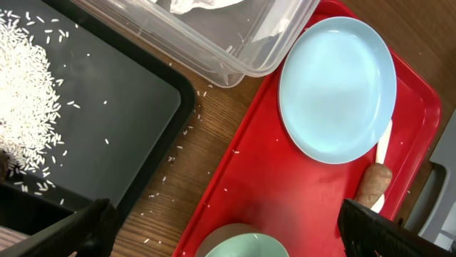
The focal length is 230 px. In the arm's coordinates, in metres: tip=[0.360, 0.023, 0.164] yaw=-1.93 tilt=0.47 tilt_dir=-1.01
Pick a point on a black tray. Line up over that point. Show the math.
Black tray: pixel (135, 93)
Where the gripper would land: (182, 145)
Error right in the image ≈ -0.048 m
Error up in the image ≈ 0.058 m
Image right, in the arm's axes = (cos(yaw), sin(yaw)) = (cos(-1.93), sin(-1.93)) = (-0.352, -0.936)
Image up, in the arm's axes = (-sin(yaw), cos(yaw)) = (0.936, -0.352)
Move = error right · image right + error up · image up = -0.048 · (-0.352, -0.936) + 0.058 · (0.936, -0.352) = (0.071, 0.025) m
New position = tip + move = (0.360, 0.023) + (0.071, 0.025) = (0.431, 0.048) m
Length of the move = √(0.071² + 0.025²) = 0.075 m
Lined up already (within 0.02 m)? 0.075 ≥ 0.02, so no
